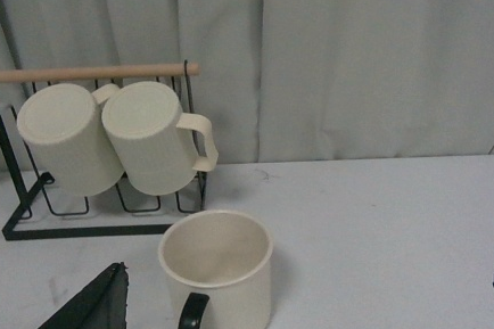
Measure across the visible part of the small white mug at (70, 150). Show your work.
True size ≈ 11.9 cm
Opposite edges: (66, 83), (73, 194)
Apparent size = √((73 − 66)² + (194 − 83)²) = 111 px
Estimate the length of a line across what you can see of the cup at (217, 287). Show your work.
True size ≈ 7.9 cm
Opposite edges: (171, 297), (270, 276)
Apparent size = √((270 − 171)² + (297 − 276)²) = 101 px
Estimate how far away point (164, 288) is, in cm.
44.2
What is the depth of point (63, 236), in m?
0.513
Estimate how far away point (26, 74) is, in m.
0.461
